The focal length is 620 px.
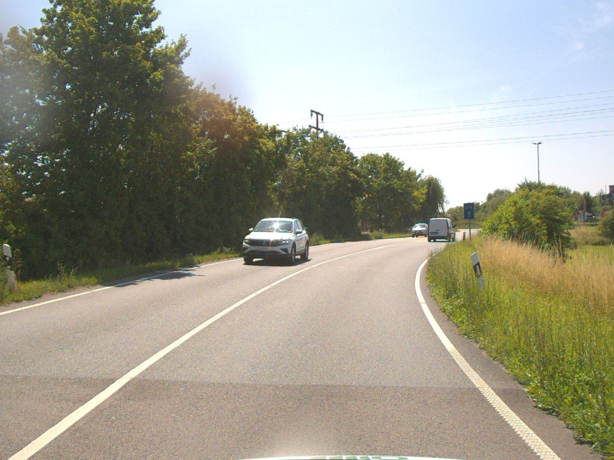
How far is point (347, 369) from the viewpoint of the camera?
6.73m

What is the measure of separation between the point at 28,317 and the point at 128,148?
12.6 meters

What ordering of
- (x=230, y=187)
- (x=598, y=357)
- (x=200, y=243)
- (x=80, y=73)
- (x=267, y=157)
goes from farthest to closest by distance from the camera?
1. (x=267, y=157)
2. (x=230, y=187)
3. (x=200, y=243)
4. (x=80, y=73)
5. (x=598, y=357)

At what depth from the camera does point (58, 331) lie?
8.84 metres

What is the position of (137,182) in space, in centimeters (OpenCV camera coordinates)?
(-610, -164, 2244)

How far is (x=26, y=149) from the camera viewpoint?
18.7 m

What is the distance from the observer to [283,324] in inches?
385

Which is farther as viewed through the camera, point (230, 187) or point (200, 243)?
point (230, 187)

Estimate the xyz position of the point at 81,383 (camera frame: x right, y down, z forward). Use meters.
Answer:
(-2.14, 1.39, 5.97)

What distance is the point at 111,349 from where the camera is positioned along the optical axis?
24.9ft

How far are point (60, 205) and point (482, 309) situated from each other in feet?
43.8

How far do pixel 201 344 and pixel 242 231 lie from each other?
79.6 ft

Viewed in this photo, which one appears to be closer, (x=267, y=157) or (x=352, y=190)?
(x=267, y=157)

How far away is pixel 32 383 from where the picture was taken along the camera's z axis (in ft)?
19.6

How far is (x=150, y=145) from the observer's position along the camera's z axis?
2188cm

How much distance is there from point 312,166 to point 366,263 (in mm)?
25388

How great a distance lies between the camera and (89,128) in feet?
61.9

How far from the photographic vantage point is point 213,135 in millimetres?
29289

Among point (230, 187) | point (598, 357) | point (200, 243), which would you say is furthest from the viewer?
point (230, 187)

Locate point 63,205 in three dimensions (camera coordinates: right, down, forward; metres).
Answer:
(-7.06, -0.68, 18.19)

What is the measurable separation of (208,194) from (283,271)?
35.0 feet

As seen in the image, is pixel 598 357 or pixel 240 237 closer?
pixel 598 357

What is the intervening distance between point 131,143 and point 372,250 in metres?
15.8
